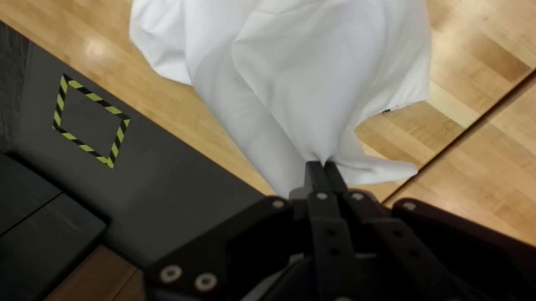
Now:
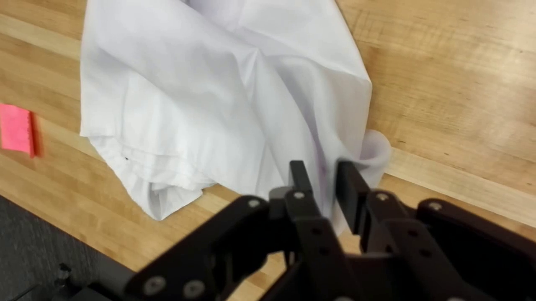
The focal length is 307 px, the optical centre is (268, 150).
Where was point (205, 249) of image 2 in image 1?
on the gripper
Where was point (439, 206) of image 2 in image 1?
on the gripper
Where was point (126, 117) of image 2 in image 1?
out of view
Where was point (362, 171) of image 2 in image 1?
moved
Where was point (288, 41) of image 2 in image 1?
out of view
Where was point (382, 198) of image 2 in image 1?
on the gripper
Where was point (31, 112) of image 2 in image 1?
out of view
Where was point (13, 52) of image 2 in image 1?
out of view
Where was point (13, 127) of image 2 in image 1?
out of view
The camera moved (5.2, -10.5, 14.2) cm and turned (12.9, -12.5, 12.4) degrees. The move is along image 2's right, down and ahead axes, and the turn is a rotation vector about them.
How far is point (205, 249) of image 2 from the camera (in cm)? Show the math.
Same point in image 1: it moves with the camera, so can't triangulate
Estimated depth ≈ 9.2 cm
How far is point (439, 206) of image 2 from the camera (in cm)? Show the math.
Same point in image 1: it moves with the camera, so can't triangulate
Estimated depth ≈ 11.8 cm
